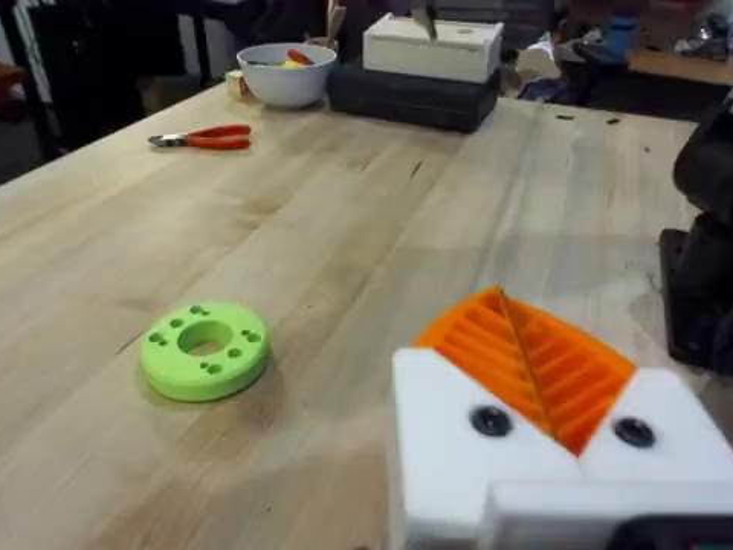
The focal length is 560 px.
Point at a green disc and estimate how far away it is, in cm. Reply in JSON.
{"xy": [206, 344], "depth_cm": 41.3}
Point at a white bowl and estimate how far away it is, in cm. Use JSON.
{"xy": [284, 86], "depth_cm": 81.7}
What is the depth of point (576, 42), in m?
1.698
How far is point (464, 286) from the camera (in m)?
0.487
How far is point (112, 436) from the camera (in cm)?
34.8
